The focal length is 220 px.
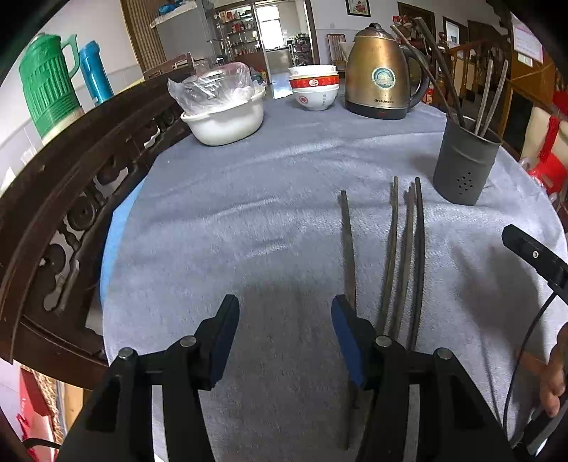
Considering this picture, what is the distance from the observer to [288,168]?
0.981 feet

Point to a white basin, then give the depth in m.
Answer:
(226,120), 0.342 m

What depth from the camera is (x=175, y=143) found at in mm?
538

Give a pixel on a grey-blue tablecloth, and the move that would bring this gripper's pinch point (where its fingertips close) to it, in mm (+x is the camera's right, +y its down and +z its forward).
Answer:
[270, 220], offset (-14, -61, 107)

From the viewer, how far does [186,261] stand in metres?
0.222

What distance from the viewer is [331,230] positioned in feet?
0.712

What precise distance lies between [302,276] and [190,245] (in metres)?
0.135

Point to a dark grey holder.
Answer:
[465,166]

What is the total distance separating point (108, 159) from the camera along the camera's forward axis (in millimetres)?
299

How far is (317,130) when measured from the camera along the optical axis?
1.212 ft

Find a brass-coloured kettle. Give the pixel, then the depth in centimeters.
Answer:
(379, 78), 31.7 centimeters

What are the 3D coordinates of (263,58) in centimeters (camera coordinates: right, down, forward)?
(-38.5, -350.3, 300.7)

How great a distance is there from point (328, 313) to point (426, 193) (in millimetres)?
202

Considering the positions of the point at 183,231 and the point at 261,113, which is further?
the point at 261,113

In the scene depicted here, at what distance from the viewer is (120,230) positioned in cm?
27.8

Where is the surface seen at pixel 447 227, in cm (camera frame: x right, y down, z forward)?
(18.5, -1.9, 19.5)

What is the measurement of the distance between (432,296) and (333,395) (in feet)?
0.386

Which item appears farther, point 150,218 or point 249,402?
point 150,218

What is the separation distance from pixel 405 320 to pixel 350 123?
38.4cm

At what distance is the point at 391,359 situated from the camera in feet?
0.210

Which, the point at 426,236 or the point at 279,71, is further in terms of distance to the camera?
the point at 279,71

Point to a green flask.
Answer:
(47, 85)
